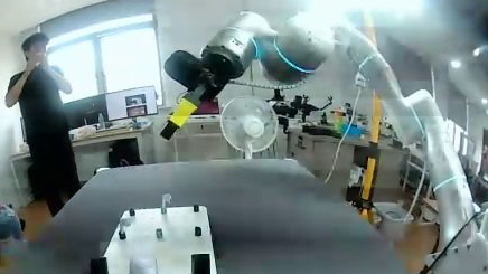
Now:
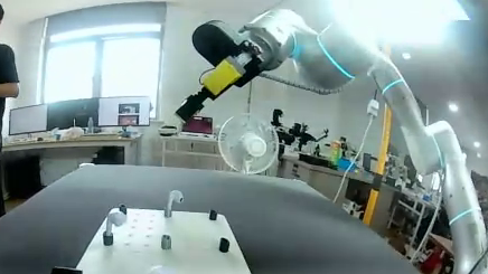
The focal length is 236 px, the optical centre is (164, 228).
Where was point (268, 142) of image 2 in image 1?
[265, 122]
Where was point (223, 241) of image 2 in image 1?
[196, 228]
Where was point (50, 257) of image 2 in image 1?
[86, 252]
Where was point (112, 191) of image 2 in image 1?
[125, 193]
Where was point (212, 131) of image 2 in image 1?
[219, 111]
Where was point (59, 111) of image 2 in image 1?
[69, 112]
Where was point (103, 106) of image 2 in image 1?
[110, 101]
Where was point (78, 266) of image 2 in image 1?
[105, 255]
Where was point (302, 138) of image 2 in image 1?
[305, 109]
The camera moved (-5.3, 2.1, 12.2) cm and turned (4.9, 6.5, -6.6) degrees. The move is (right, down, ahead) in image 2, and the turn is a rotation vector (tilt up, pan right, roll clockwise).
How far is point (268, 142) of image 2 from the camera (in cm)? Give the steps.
Match in image 1: (265, 122)
Lens distortion: too large to triangulate
Depth ≈ 107.3 cm
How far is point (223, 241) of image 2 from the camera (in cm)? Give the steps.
Match in image 1: (196, 228)
Lens distortion: small
Corrected for the turn = (196, 228) rotated by (-4.9, -6.5, 6.6) degrees = (168, 250)
Shift in x = 168 - 223 = -55 px
Pixels from centre = 168 - 164 = 4 px
Depth = (focal length × move right - pixels from centre × move ahead) / shift = (236 × (-5.3) - 4 × 12.2) / (-55) = (-1250.8 - 48.8) / (-55) = -1299.6 / (-55) = 23.6 cm
